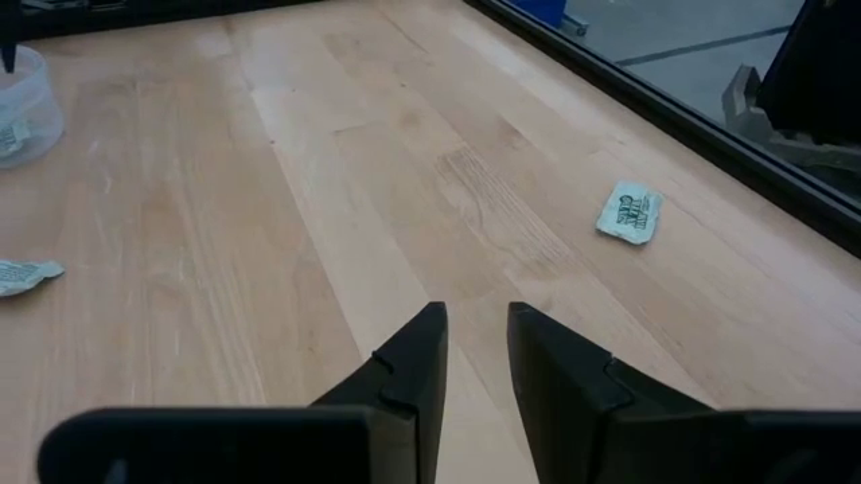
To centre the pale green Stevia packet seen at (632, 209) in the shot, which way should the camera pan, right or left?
Right

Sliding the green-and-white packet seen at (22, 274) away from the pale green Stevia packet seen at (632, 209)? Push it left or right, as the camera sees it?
Left

